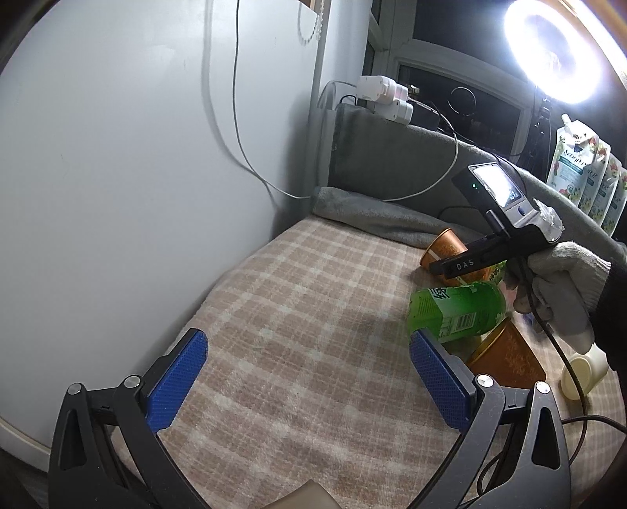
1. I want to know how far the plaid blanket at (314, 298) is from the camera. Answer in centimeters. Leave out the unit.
26.9
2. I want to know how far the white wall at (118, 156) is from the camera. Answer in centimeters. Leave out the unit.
13.6
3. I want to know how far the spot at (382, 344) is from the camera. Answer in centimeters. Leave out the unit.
22.4
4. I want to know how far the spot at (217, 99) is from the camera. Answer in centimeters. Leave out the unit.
20.6
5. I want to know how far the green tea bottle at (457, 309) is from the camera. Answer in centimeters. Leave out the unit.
19.7
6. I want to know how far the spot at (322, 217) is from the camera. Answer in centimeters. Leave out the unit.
42.3
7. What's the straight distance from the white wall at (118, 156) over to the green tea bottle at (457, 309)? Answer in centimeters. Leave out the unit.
33.1
